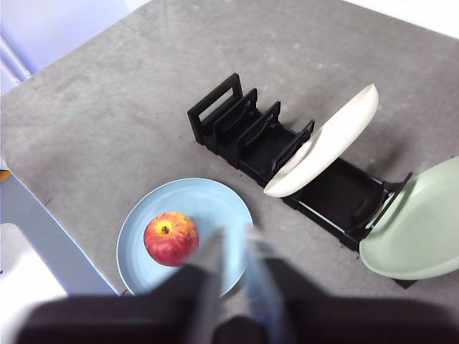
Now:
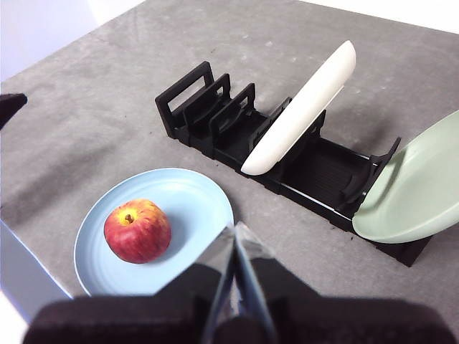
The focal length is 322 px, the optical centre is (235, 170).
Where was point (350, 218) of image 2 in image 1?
[357, 242]
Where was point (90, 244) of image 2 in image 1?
[129, 243]
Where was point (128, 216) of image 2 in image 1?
[164, 227]
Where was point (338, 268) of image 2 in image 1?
[343, 284]
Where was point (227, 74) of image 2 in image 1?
[255, 89]
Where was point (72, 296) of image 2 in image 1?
[114, 288]
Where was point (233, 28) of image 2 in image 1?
[262, 25]
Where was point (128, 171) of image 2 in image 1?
[160, 175]
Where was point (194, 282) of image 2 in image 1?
on the gripper
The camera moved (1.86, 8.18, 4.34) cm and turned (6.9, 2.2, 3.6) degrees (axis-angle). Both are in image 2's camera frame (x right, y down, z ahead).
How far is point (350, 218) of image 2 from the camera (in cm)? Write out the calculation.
In image 1: (357, 242)
Lens distortion: small
Without the rotation = (357, 242) rotated by (-6.9, -2.2, -3.6) degrees = (352, 275)
Disparity in y = 275 - 218 = 57 px
Pixels from centre = 275 - 170 = 105 px
Depth = (focal length · move down - pixels from centre · move ahead) / disparity = (322 · 8.18 - 105 · 4.34) / 57 = (2633.96 - 455.7) / 57 = 2178.26 / 57 = 38.2 cm
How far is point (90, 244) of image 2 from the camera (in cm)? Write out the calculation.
In image 1: (129, 243)
Lens distortion: small
Without the rotation = (129, 243) rotated by (-6.9, -2.2, -3.6) degrees = (117, 294)
Disparity in y = 294 - 244 = 50 px
Pixels from centre = 294 - 170 = 124 px
Depth = (focal length · move down - pixels from centre · move ahead) / disparity = (322 · 8.18 - 124 · 4.34) / 50 = (2633.96 - 538.16) / 50 = 2095.8 / 50 = 41.9 cm
